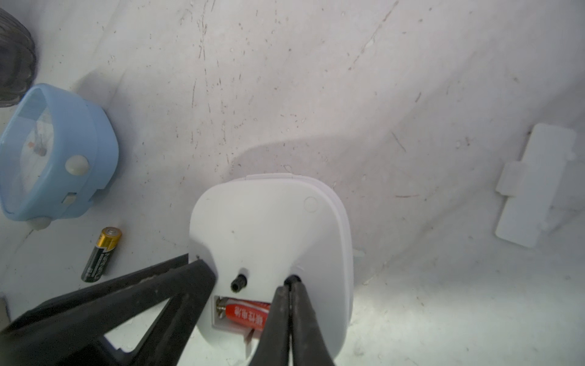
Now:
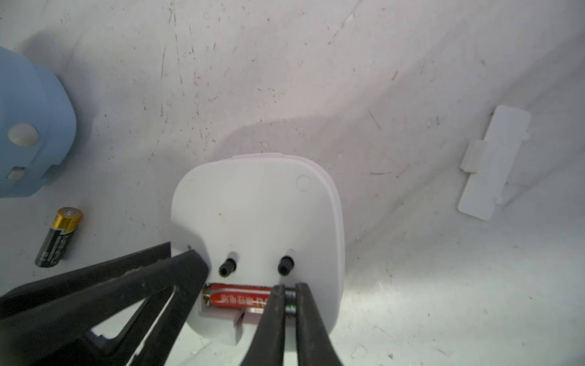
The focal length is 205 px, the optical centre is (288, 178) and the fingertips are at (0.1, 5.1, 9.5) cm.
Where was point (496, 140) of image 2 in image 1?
[536, 161]
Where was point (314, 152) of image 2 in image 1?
[337, 175]
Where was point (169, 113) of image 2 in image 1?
[199, 139]
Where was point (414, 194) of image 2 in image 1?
[445, 218]
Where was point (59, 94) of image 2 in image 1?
[105, 126]
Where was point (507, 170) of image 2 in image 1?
[551, 194]
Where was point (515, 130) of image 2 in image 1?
[558, 150]
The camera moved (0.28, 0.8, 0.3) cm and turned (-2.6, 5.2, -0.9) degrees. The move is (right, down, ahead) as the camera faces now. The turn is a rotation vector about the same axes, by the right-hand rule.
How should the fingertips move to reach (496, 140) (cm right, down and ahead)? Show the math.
Match in image 1: (536, 161)
Lens distortion: small, but non-square pixels can throw off triangulation
Depth by eye: about 11.1 cm
Right of the camera: about 11.3 cm
Down from the camera: about -1.9 cm
Offset = (right, down, depth) - fingertips = (11.3, -1.9, 11.1) - (0.1, 5.1, 9.5) = (11.2, -7.0, 1.6) cm
Between the fingers? no
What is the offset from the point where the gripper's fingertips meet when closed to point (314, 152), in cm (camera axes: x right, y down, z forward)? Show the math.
Match in image 1: (337, 175)
Lens distortion: small, but non-square pixels can throw off triangulation
Depth by eye: about 13.1 cm
Right of the camera: about 1.7 cm
Down from the camera: about -1.5 cm
Offset = (right, down, depth) - fingertips = (1.7, -1.5, 13.1) - (0.1, 5.1, 9.5) = (1.6, -6.6, 3.6) cm
Between the fingers? no
